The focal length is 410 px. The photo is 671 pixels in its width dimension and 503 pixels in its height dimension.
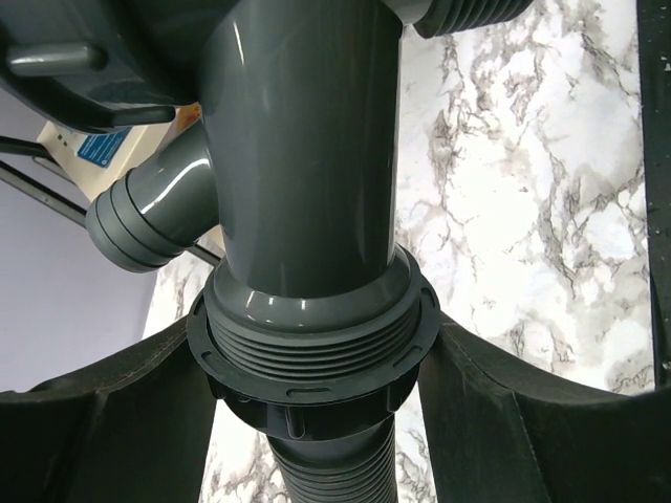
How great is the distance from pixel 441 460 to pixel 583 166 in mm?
422

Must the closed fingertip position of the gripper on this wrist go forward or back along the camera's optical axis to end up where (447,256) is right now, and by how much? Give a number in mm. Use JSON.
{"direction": "forward", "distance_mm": 324}

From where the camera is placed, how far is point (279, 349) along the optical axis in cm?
8.8

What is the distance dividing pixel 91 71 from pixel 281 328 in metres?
0.06

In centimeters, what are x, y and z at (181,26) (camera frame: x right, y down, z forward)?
(-2.5, -3.7, 6.5)

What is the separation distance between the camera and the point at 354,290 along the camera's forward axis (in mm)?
91

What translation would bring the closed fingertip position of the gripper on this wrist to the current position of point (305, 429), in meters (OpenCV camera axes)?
(-0.002, 0.023, -0.051)

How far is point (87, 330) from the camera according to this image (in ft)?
2.10

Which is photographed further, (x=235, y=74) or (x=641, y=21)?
(x=641, y=21)

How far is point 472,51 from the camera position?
1.722 feet

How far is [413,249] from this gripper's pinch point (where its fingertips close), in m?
0.36

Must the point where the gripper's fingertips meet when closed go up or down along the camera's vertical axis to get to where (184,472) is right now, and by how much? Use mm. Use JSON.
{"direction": "down", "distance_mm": 35}

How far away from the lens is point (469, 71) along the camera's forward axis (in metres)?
0.52

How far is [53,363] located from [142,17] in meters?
0.69

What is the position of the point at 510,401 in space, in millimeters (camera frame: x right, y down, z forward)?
(27, 23, 64)

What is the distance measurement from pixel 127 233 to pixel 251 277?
3.1 cm

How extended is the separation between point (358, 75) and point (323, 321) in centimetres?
4.9

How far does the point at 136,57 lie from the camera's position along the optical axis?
6.6 cm

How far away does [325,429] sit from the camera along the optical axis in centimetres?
9.8

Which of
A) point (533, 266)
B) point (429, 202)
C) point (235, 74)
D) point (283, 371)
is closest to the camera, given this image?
point (235, 74)

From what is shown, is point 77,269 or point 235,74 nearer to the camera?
point 235,74

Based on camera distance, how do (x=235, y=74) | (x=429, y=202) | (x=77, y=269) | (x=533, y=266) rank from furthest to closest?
(x=77, y=269) → (x=429, y=202) → (x=533, y=266) → (x=235, y=74)

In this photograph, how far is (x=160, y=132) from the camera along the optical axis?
1.448 ft

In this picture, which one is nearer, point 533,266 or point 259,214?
point 259,214

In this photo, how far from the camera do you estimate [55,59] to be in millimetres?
65

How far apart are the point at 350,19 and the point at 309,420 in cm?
8.4

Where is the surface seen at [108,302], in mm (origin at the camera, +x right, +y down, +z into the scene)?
(-378, 75, 670)
